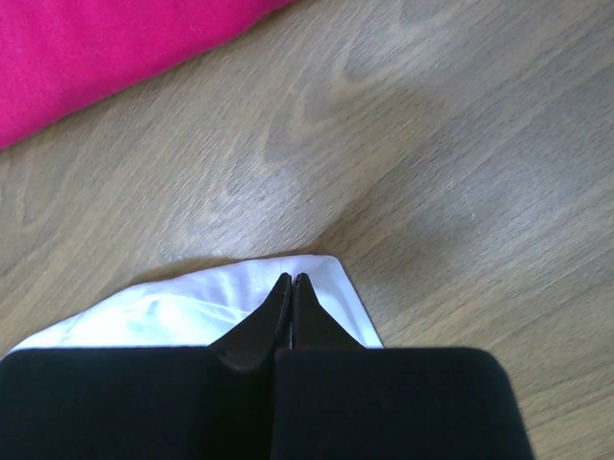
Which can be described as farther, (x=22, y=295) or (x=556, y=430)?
(x=22, y=295)

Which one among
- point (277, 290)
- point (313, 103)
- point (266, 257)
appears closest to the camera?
point (277, 290)

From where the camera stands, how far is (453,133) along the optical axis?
0.14 m

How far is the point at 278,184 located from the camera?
0.513 ft

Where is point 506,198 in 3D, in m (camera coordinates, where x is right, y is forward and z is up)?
(0.075, 0.142, 0.013)

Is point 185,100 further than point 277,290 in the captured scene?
Yes

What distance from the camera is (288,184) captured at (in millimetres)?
156

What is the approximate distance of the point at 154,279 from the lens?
0.595 ft

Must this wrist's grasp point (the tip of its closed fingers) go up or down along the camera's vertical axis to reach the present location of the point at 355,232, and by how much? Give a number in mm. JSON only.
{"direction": "up", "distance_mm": 19}

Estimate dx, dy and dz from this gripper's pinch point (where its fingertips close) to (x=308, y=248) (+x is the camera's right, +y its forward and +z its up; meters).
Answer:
(0.006, 0.014, 0.012)

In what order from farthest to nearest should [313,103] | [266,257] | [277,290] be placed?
[266,257] > [313,103] > [277,290]

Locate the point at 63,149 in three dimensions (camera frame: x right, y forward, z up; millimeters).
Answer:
(-111, 169, 38)

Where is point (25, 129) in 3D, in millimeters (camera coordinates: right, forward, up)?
(-112, 146, 40)

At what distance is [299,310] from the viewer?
0.10m

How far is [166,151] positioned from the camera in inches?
6.33

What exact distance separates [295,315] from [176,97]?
10.6cm

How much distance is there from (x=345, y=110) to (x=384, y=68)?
0.02m

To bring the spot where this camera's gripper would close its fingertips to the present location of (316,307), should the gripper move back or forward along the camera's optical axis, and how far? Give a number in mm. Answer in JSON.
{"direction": "back", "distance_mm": 42}

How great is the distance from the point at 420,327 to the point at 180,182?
0.12 m

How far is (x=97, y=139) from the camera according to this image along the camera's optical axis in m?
0.17

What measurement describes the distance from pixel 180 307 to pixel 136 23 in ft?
0.38

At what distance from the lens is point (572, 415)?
0.539ft

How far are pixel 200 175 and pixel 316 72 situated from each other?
64mm

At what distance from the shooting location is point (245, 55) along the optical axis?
5.64 inches

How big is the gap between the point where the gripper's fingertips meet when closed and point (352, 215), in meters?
0.04

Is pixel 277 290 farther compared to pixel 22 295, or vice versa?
pixel 22 295
